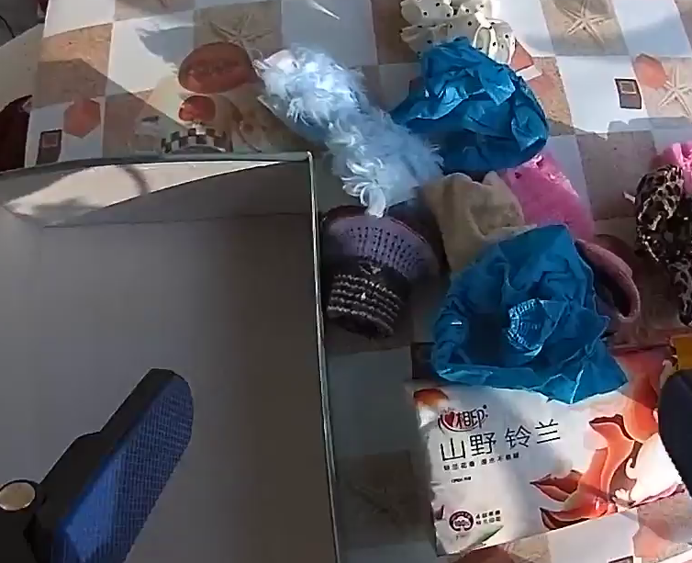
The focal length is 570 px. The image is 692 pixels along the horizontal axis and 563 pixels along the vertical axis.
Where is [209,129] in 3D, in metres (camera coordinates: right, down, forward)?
(-0.093, -0.099, 0.362)

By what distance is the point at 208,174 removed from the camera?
27.8 cm

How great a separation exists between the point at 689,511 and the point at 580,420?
0.15 meters

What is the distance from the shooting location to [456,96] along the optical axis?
0.31m

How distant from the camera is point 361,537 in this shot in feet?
1.07

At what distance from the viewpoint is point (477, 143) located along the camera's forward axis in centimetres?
33.0

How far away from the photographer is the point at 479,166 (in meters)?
0.33

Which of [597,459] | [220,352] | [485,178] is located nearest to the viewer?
[597,459]

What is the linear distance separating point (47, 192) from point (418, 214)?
0.711 feet

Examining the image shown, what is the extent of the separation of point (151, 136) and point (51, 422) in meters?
0.20

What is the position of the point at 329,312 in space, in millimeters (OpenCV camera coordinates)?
(-9, 17, 305)

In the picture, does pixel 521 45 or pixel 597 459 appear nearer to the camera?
pixel 597 459

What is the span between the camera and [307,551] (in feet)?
1.06

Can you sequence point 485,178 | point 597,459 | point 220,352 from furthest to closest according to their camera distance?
point 220,352 → point 485,178 → point 597,459

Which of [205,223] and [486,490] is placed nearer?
[486,490]

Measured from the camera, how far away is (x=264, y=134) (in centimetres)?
36.1

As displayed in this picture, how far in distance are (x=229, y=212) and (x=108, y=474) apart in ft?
0.87

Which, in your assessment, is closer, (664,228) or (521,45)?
(664,228)

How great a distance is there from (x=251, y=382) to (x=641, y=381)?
0.743ft

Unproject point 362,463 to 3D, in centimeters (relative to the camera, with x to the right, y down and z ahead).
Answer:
(0.8, 11.3, 33.7)

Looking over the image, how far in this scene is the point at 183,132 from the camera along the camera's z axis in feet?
1.19

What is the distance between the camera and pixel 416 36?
13.71 inches

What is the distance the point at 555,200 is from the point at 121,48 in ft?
1.07
